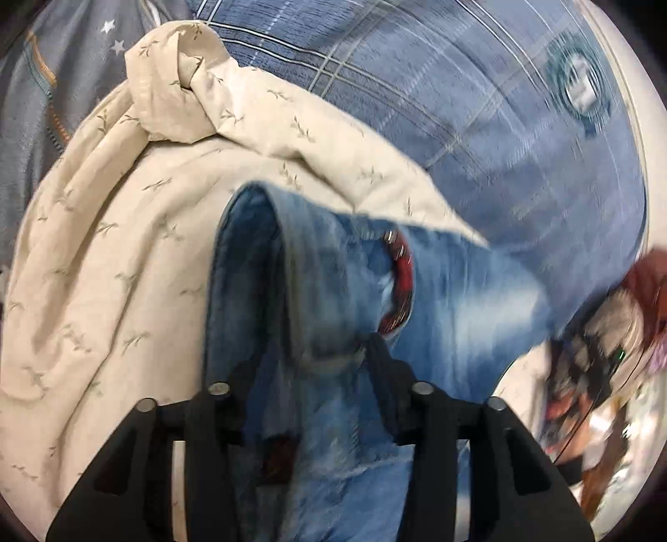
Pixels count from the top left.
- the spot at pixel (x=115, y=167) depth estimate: 11.9 cm
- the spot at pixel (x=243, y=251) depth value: 12.9 cm
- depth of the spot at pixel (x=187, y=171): 15.3 cm
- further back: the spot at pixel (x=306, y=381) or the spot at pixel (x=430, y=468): the spot at pixel (x=306, y=381)
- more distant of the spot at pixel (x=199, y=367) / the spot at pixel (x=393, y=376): the spot at pixel (x=199, y=367)
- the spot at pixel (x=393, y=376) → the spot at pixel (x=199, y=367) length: 10.7 cm
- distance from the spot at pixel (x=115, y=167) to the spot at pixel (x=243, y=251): 11.5 cm
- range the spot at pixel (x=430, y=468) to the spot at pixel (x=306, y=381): 6.5 cm
